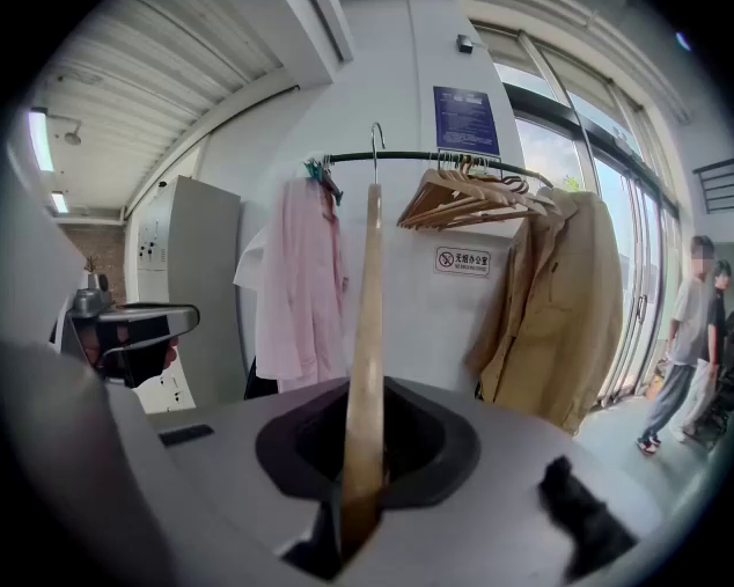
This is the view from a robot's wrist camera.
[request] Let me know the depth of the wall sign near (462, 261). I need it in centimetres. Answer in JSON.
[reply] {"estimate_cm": 69.7}
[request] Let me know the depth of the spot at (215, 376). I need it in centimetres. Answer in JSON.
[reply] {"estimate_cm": 80.3}
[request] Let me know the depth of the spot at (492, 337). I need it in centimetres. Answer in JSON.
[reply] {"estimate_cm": 64.5}
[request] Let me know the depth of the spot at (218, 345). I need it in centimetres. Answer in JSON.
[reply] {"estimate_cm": 84.0}
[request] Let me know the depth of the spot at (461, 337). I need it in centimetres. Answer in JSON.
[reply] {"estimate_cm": 73.4}
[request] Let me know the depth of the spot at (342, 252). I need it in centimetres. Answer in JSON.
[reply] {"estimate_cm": 72.9}
